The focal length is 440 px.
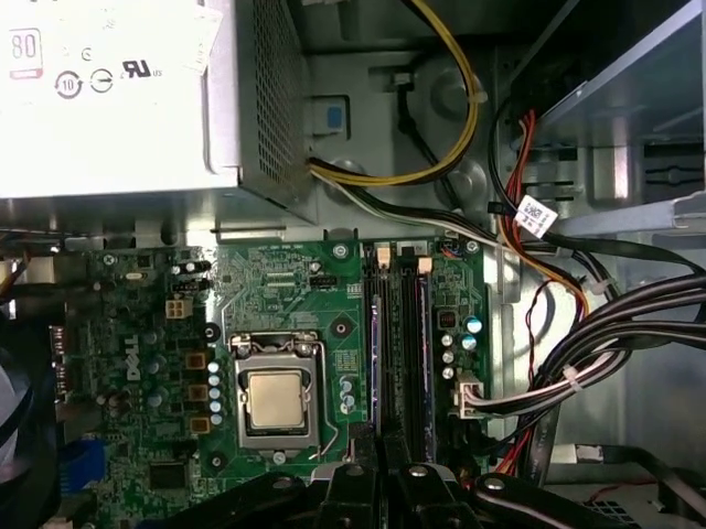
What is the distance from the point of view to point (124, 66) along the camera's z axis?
0.10 metres

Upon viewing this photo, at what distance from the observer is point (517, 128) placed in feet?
0.75

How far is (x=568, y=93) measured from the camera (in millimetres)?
173

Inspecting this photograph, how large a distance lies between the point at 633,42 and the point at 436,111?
0.411ft

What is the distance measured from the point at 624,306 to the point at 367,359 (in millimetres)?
125

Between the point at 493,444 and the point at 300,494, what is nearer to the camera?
the point at 300,494

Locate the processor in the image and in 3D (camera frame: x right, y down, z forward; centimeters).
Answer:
[276, 398], at (-4.1, 7.1, 24.2)

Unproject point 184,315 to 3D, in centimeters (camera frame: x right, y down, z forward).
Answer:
(-9.1, 2.6, 24.0)

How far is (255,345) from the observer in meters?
0.24

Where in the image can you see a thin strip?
(373, 343)

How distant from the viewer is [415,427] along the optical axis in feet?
0.77

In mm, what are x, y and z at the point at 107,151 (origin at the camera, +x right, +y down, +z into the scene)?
(-58, -28, 104)

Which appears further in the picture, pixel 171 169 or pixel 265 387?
pixel 265 387

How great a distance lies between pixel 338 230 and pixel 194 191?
14.8 centimetres

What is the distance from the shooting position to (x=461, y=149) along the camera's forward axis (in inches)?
8.14

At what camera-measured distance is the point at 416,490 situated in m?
0.10

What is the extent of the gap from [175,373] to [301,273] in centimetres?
9.2

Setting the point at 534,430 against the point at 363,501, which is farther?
the point at 534,430

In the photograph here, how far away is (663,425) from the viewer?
10.01 inches
